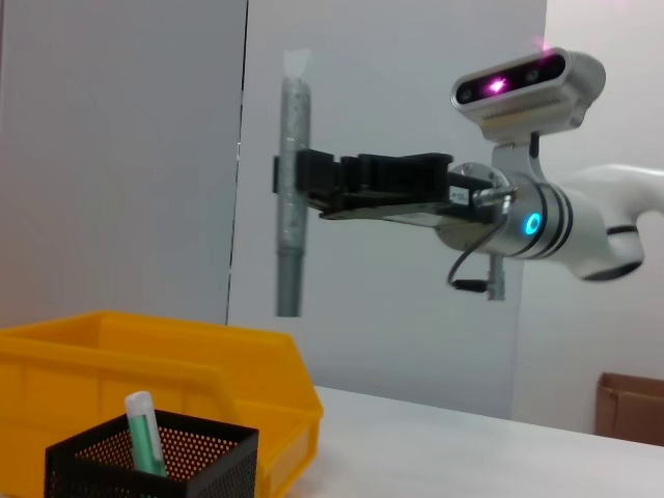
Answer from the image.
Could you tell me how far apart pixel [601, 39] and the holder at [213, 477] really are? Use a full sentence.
In the real scene, pixel [601, 39] and the holder at [213, 477] are separated by 268.7 cm, point to point.
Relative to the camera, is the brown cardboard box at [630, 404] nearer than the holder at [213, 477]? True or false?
false
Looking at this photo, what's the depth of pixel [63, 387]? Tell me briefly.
From the lens, pixel [63, 387] is about 43.6 cm away.
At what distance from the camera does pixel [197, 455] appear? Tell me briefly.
Pixel [197, 455] lies at roughly 33.6 cm from the camera.
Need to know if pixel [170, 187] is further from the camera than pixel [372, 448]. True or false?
true
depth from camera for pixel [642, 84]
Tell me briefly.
The camera sees pixel [642, 84] at a depth of 250.9 cm.
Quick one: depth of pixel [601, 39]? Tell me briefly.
Measured from the camera, pixel [601, 39] is 252.4 cm away.
